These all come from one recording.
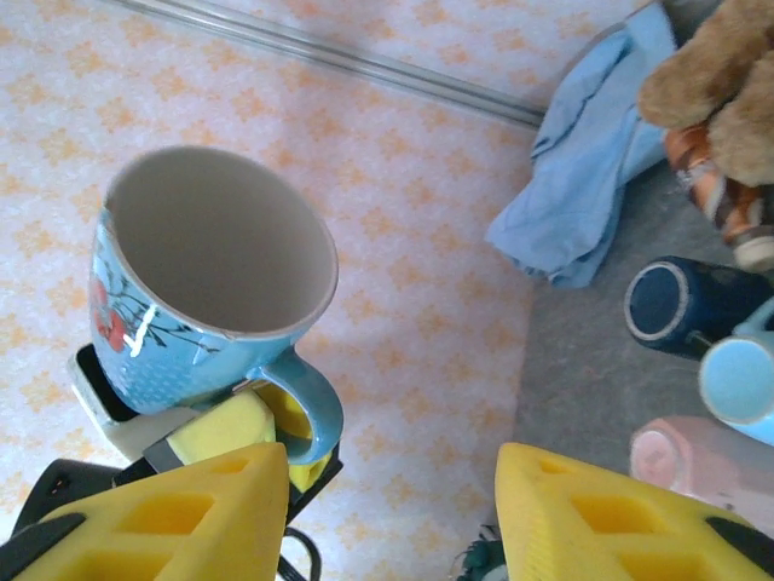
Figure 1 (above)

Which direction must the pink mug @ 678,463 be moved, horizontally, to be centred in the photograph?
left
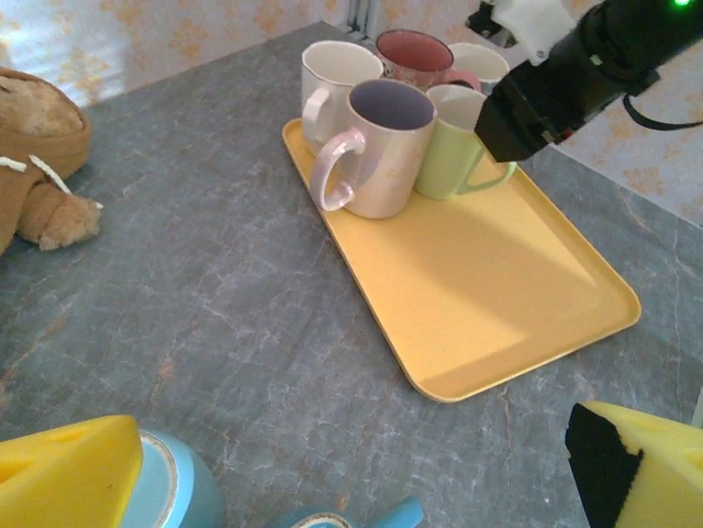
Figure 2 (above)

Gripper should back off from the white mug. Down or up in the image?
down
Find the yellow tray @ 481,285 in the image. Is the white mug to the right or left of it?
left
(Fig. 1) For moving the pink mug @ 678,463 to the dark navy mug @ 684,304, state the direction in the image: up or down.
up
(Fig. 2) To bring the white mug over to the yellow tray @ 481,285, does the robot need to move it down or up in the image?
down
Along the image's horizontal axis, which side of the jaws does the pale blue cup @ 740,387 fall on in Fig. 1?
right
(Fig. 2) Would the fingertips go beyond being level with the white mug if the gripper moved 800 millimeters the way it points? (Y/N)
Y
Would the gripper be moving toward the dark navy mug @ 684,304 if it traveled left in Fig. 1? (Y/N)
N
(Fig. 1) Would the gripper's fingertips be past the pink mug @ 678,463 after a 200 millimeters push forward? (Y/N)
Y
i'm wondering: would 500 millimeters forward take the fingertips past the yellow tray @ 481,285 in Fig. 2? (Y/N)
Y
